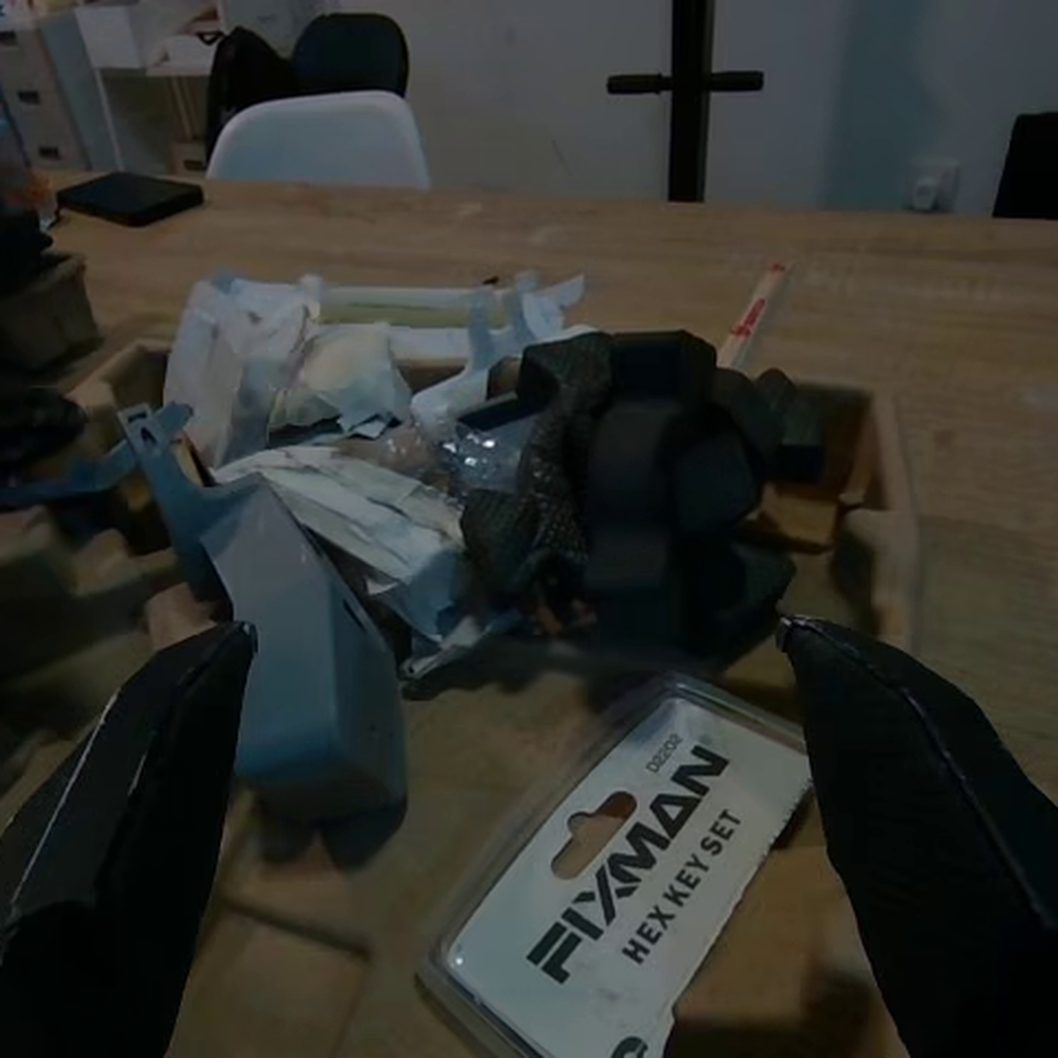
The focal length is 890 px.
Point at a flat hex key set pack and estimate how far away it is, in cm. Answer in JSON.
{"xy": [635, 871], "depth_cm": 19.0}
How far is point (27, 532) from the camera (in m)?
0.286
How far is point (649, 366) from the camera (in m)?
0.235
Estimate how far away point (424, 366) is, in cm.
34.6
